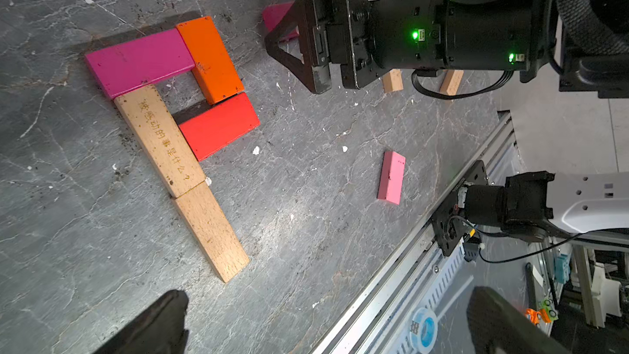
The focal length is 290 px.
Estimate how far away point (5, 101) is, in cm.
16.8
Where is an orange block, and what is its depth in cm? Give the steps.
Position in the image: (215, 73)
Edge pixels: (194, 65), (226, 50)
Span in pixels = √((226 - 194)² + (65 - 50)²) = 35 px
True span ≈ 2.7 cm
Distance = focal length × true span / span in pixels = 290 × 2.7 / 35 = 22.4 cm
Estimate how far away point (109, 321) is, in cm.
19.3
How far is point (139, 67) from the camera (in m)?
0.200
